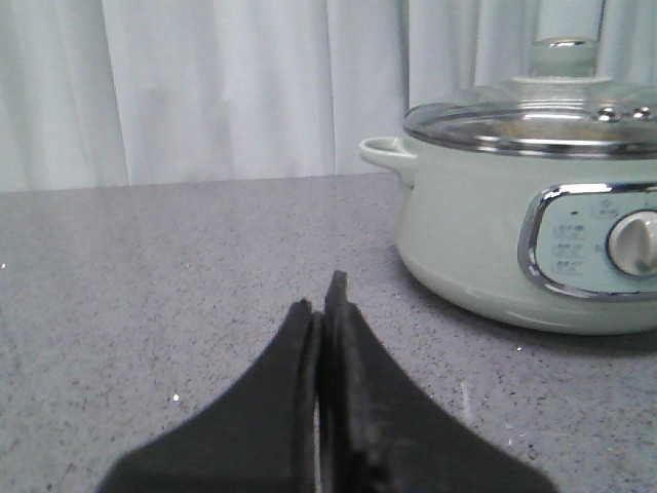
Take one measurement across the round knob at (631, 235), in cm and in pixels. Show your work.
Actual size ~ 3.6 cm
Endpoints: (631, 214), (631, 274)
Size in the image = 274 - 214 = 60 px
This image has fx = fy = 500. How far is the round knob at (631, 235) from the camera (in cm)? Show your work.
Distance from the camera = focal length * actual size / size in the image = 500 * 3.6 / 60 = 30.0 cm
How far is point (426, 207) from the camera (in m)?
0.364
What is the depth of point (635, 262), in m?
0.289
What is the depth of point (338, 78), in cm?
73.3
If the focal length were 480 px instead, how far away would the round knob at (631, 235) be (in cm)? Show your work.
Distance from the camera = focal length * actual size / size in the image = 480 * 3.6 / 60 = 28.8 cm
